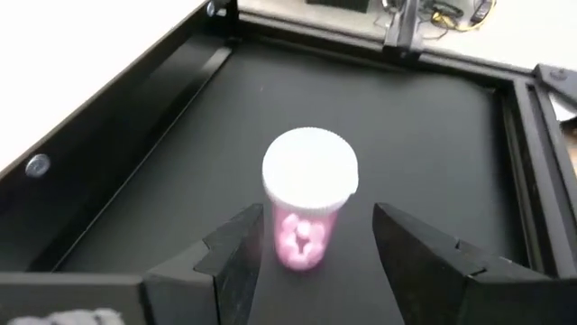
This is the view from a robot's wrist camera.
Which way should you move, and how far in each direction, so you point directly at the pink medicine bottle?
left: 5 mm, up: 15 mm
